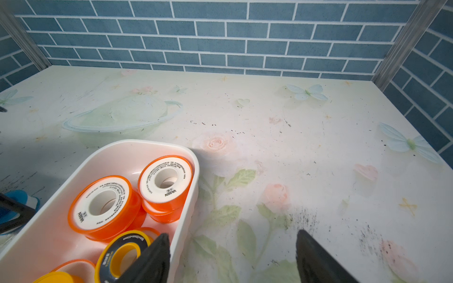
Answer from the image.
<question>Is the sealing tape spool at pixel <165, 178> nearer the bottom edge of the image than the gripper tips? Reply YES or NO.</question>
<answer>NO.</answer>
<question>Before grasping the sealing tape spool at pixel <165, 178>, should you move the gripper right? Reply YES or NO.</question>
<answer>NO.</answer>
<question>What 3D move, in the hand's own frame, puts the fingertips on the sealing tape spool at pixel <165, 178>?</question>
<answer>9.6 centimeters to the left, then 5.9 centimeters down, then 13.1 centimeters forward.</answer>
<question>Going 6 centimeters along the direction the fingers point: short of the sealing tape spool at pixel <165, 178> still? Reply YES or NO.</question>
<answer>YES.</answer>
